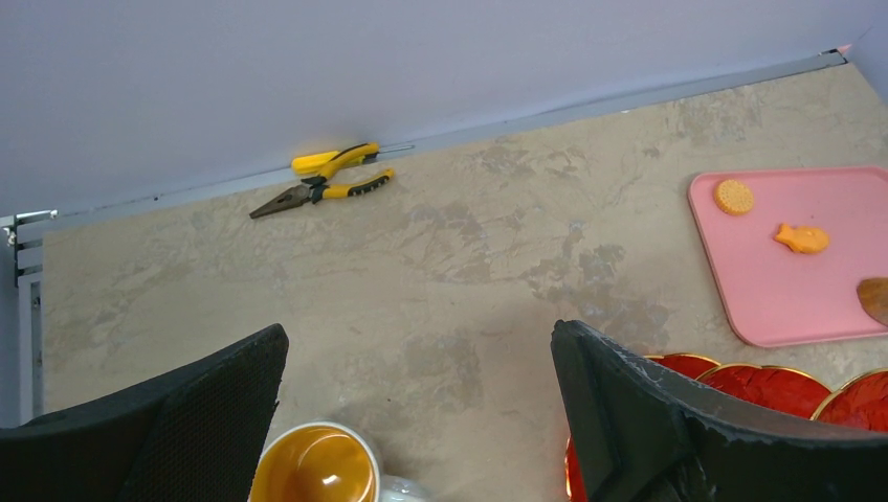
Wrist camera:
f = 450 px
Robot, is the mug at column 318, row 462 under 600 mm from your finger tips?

yes

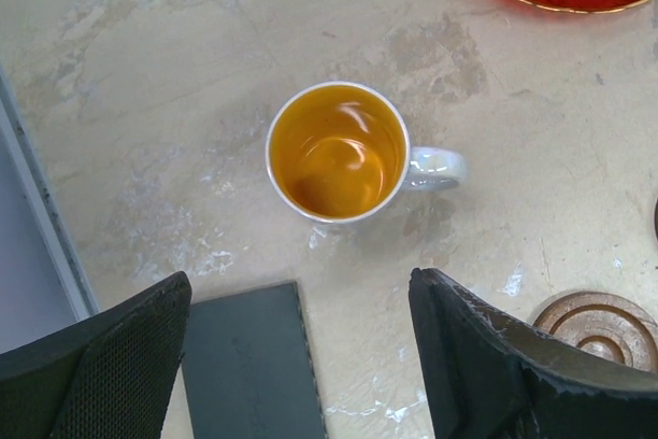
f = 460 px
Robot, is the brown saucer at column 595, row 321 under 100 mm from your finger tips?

no

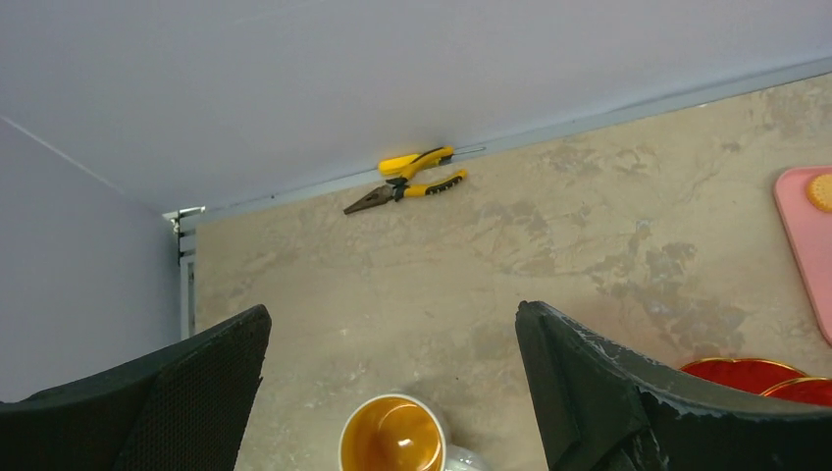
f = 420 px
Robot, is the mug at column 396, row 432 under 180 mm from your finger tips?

no

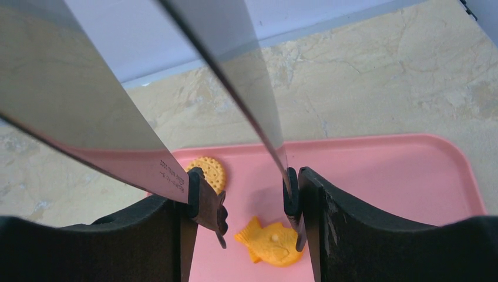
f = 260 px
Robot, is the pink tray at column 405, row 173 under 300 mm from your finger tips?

yes

